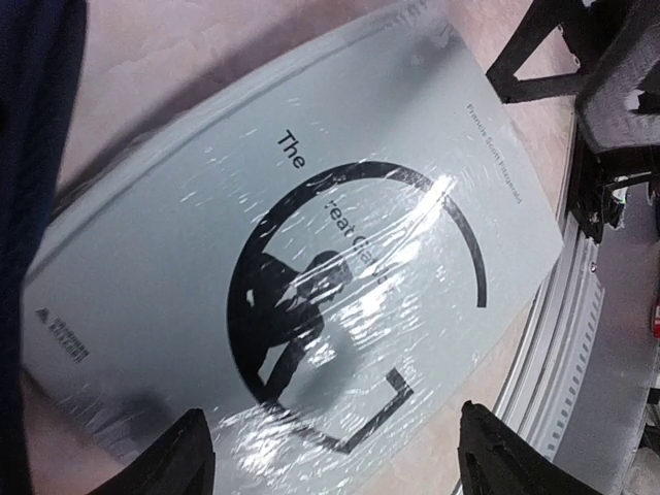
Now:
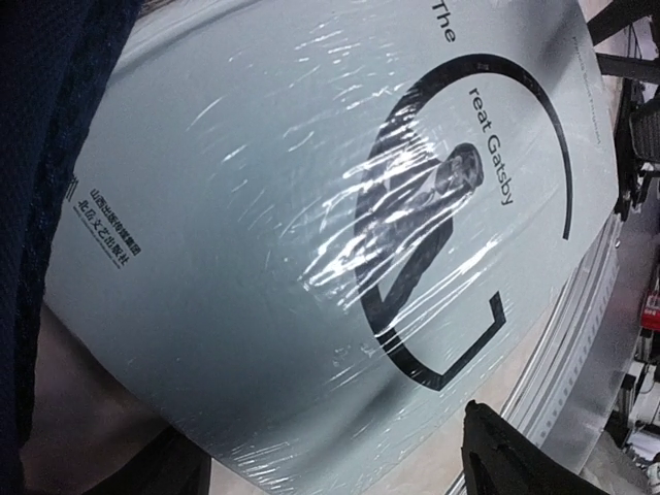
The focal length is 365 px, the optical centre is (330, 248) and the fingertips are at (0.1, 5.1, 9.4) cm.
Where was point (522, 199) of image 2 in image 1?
[408, 283]
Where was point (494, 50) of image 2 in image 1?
[350, 158]
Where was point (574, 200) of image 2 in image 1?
[488, 268]
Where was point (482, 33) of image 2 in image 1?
[335, 148]
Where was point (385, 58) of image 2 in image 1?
[236, 201]
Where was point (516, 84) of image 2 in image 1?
[383, 182]
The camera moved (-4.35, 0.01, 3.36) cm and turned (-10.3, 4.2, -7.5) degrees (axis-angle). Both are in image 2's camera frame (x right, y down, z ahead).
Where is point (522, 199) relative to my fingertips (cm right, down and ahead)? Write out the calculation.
Match in image 1: (408, 283)
Lens distortion: too large to triangulate
Estimated depth ~ 11.1 cm
Right of the camera ~ 6.5 cm
Down from the camera ~ -1.6 cm
From the fingertips = (right, down, depth) - fingertips = (6.5, -1.6, 11.1) - (0.1, 5.1, 9.4) = (6.4, -6.7, 1.7) cm
Would the fingertips close on that exact spot? no
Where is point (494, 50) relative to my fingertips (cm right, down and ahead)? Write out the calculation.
Match in image 1: (350, 158)
Lens distortion: too large to triangulate
Estimated depth ~ 9.1 cm
Right of the camera ~ 4.9 cm
Down from the camera ~ -6.0 cm
From the fingertips = (right, down, depth) - fingertips = (4.9, -6.0, 9.1) - (0.1, 5.1, 9.4) = (4.8, -11.1, -0.3) cm
Would the fingertips close on that exact spot? no
